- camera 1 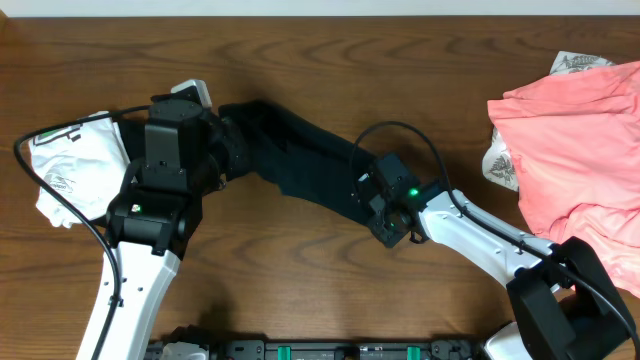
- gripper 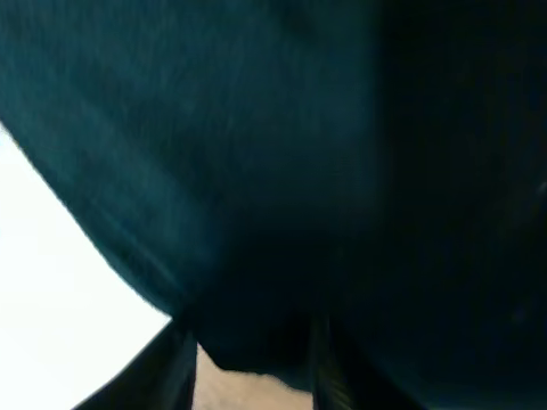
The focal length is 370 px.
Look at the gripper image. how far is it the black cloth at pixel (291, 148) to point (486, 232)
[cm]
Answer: 5.7 cm
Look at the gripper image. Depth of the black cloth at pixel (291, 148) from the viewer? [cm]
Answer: 9.3 cm
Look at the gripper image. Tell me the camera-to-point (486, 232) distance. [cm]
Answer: 10.1 cm
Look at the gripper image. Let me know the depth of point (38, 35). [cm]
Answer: 8.5 cm
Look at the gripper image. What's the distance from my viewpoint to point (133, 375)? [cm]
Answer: 6.1 cm
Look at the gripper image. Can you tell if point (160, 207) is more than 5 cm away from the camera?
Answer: yep
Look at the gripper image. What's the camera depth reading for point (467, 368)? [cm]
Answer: 11.3 cm
